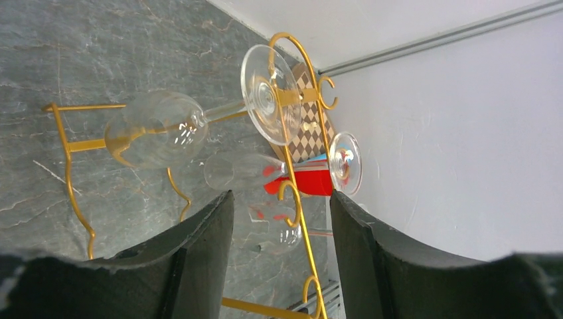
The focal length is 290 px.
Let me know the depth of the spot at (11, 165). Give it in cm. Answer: 33.9
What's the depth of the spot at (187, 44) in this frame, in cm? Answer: 55.9
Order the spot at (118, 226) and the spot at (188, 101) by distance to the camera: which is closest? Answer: spot at (188, 101)
